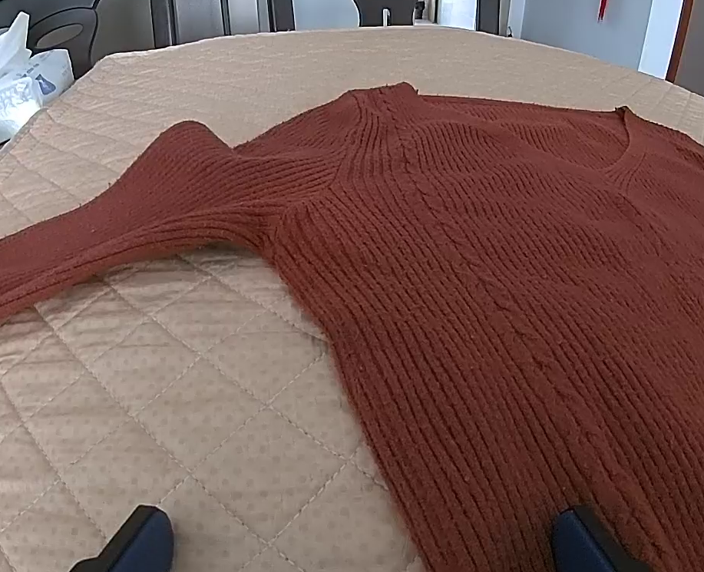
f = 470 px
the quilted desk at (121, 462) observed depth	11.8 centimetres
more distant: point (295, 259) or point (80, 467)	Point (295, 259)
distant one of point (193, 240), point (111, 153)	Point (111, 153)
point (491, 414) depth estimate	12.2 centimetres
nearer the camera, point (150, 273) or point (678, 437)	Point (678, 437)
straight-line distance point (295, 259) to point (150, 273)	6.2 centimetres
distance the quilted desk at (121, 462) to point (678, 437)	16.4 centimetres
